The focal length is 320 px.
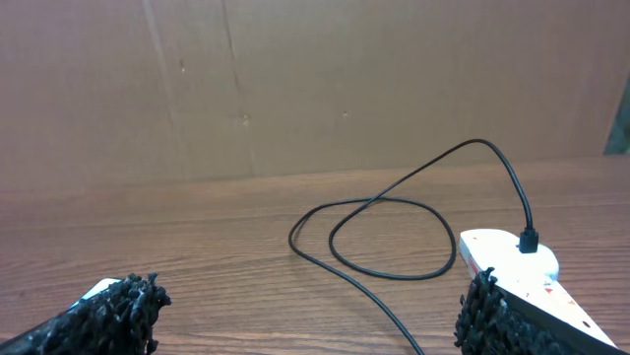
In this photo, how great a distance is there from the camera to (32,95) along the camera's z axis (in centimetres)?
62.2

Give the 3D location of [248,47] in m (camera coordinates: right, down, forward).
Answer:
(-0.110, -0.221, 0.549)

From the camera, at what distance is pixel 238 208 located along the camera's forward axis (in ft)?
1.746

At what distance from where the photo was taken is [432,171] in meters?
0.577

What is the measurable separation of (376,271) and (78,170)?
672 millimetres

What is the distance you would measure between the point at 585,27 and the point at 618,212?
293 mm

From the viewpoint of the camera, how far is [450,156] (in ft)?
1.942

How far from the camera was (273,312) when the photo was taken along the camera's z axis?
1.072 ft

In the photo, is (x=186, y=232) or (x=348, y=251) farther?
(x=186, y=232)

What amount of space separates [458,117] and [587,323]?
0.391m

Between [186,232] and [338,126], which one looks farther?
[338,126]

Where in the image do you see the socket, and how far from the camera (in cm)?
[512,261], 27.6 cm

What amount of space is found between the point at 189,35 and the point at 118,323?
574 mm

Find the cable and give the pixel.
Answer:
[378, 198]

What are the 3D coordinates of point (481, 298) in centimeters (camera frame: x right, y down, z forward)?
(4.7, 3.4, 8.7)

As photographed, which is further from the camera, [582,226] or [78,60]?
[78,60]

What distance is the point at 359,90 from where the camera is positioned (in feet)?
1.832

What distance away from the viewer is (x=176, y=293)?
368 millimetres

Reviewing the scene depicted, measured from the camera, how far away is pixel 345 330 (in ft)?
0.974
